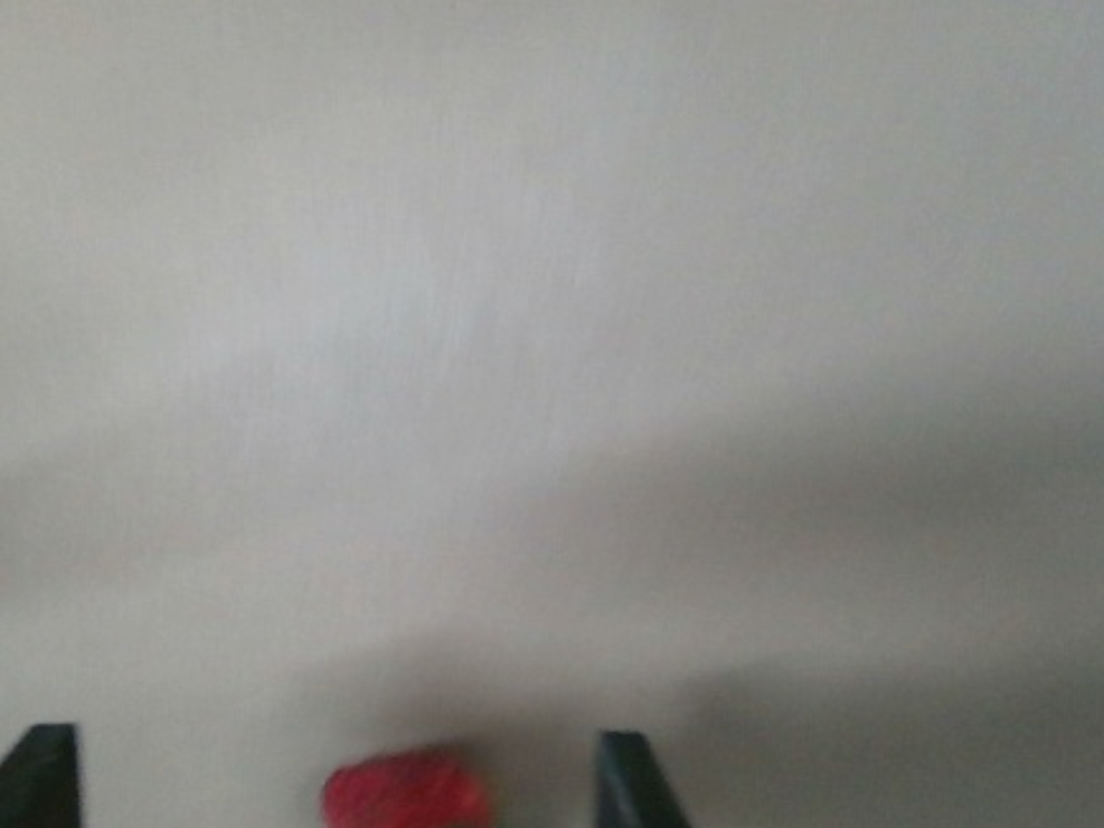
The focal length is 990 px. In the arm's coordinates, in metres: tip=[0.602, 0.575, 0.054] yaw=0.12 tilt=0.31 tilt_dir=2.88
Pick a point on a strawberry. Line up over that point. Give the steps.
Strawberry: pixel (409, 816)
Where the gripper would land: (429, 677)
Error right in the image ≈ 0.000 m
Error up in the image ≈ -0.024 m
Image right, in the arm's axes = (cos(yaw), sin(yaw)) = (cos(0.12), sin(0.12)) = (0.993, 0.120)
Image up, in the arm's axes = (-sin(yaw), cos(yaw)) = (-0.120, 0.993)
Move = error right × image right + error up × image up = 0.000 × (0.993, 0.120) + (-0.024) × (-0.120, 0.993) = (0.003, -0.024) m
New position = tip + move = (0.602, 0.575) + (0.003, -0.024) = (0.605, 0.551) m
Length of the move = √(0.003² + (-0.024)²) = 0.024 m
Lined up before moving (within 0.02 m)? 0.024 ≥ 0.02, so no
